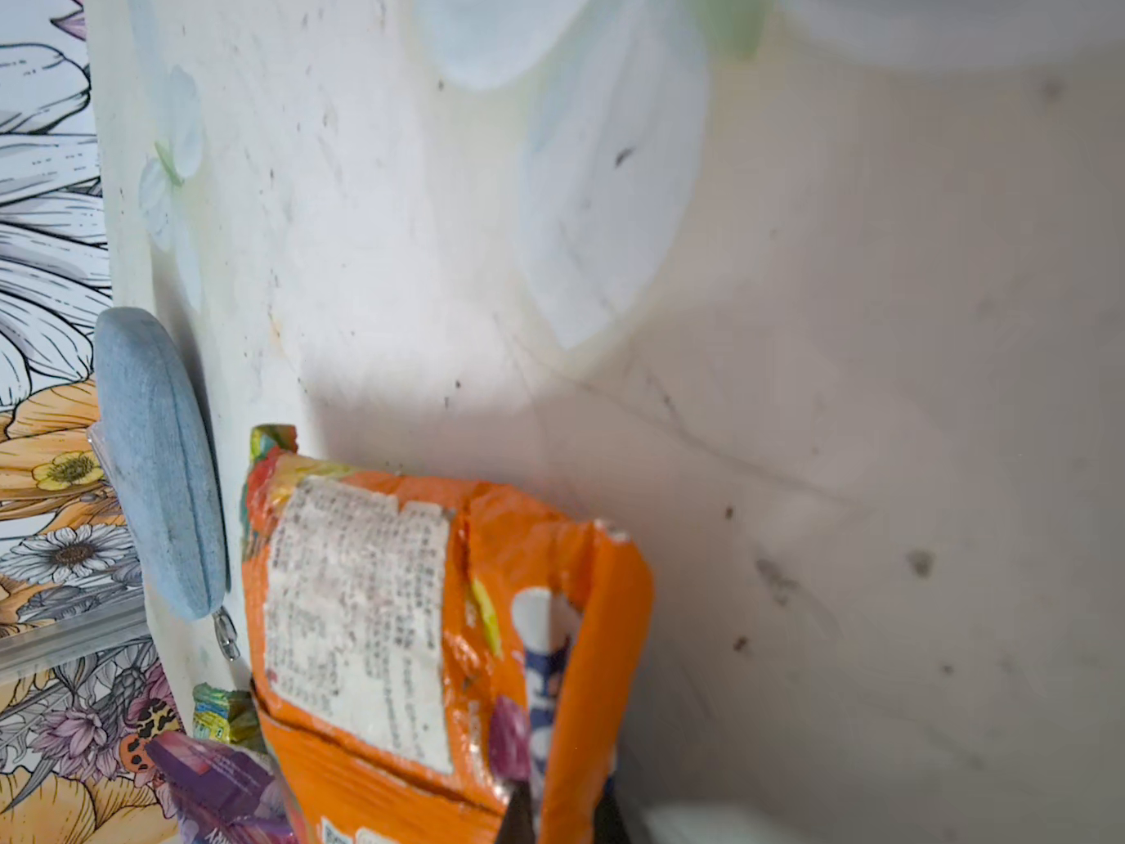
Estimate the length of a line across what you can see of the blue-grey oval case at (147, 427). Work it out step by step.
True size ≈ 15.3 cm
Edges: (113, 308), (202, 617)
Size in pixels = √((202 - 113)² + (617 - 308)²) = 322 px
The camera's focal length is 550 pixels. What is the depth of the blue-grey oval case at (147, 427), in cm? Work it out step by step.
Distance = focal length · true size / size in pixels = 550 · 15.3 / 322 = 26.1 cm
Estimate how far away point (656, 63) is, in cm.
6.8
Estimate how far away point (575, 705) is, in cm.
6.7
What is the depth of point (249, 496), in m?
0.14
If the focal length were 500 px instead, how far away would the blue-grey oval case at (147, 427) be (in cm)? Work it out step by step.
Distance = focal length · true size / size in pixels = 500 · 15.3 / 322 = 23.8 cm
